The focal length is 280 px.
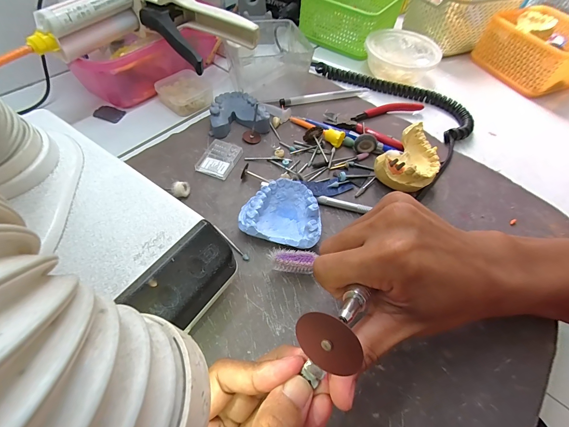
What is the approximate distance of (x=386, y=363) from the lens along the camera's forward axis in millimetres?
205

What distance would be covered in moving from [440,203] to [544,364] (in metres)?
0.151

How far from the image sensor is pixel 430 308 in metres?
0.151

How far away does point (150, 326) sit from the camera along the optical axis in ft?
0.310

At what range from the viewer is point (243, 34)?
330mm

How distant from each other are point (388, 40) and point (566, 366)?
1138 millimetres

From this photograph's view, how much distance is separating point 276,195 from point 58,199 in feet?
0.514

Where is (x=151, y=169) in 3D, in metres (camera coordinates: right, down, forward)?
(-0.135, -0.045, 0.289)

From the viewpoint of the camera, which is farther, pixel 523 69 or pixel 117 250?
pixel 523 69

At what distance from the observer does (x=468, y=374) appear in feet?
0.668

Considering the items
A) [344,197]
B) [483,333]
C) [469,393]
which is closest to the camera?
[469,393]

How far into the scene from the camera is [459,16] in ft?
1.338

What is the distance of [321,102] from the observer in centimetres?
37.6

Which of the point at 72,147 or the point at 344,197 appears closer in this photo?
the point at 72,147

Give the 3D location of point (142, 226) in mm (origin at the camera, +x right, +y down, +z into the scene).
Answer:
(-89, 8, 176)

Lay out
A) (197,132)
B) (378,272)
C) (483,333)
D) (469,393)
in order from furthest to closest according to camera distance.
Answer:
(197,132), (483,333), (469,393), (378,272)

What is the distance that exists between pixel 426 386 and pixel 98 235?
239mm

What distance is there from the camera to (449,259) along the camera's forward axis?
0.155 meters

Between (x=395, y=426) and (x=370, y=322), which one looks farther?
(x=395, y=426)

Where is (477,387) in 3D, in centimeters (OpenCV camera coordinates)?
(13.6, 12.2, 19.9)

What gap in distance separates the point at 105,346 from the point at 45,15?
1.031ft

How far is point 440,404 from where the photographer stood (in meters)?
0.193

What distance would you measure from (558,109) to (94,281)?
0.636 m
